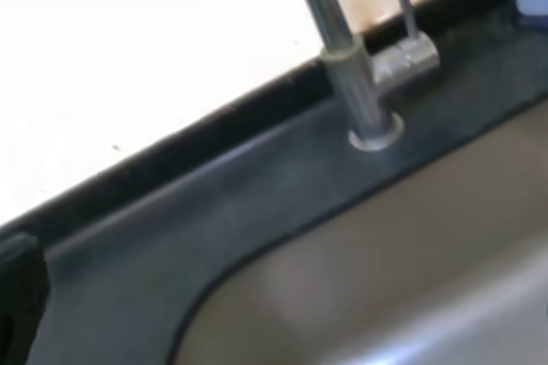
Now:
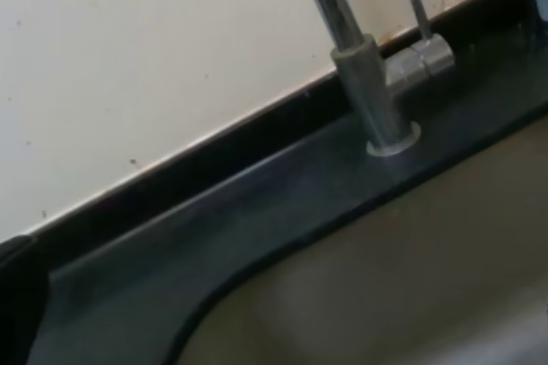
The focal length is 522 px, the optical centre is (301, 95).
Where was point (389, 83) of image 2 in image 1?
[376, 81]
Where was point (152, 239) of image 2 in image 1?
[140, 222]
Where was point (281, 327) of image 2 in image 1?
[274, 309]
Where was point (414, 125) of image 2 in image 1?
[397, 117]
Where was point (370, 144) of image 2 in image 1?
[353, 135]
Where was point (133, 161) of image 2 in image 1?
[115, 147]
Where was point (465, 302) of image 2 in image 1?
[440, 280]
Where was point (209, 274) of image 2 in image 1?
[204, 265]
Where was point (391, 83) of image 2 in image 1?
[378, 82]
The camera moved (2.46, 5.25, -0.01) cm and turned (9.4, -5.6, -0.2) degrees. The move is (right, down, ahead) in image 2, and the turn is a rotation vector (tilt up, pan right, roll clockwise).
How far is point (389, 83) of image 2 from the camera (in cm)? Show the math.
Same point in image 1: (376, 81)
Lens distortion: small
Without the rotation = (376, 81) rotated by (-9.4, 5.6, 0.2) degrees = (430, 168)
Shift in y = 168 - 83 = 85 px
Pixels from centre = 168 - 95 = 73 px
Depth = (focal length * move down - pixels from centre * move ahead) / shift = (522 * 5.25 - 73 * (-0.01)) / 85 = (2740.5 - (-0.73)) / 85 = 2741.23 / 85 = 32.2 cm
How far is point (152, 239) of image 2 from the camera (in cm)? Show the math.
Same point in image 1: (140, 222)
Lens distortion: small
Without the rotation = (140, 222) rotated by (-9.4, 5.6, 0.2) degrees = (187, 312)
Shift in y = 312 - 239 = 73 px
Pixels from centre = 312 - 95 = 217 px
Depth = (focal length * move down - pixels from centre * move ahead) / shift = (522 * 5.25 - 217 * (-0.01)) / 73 = (2740.5 - (-2.17)) / 73 = 2742.67 / 73 = 37.6 cm
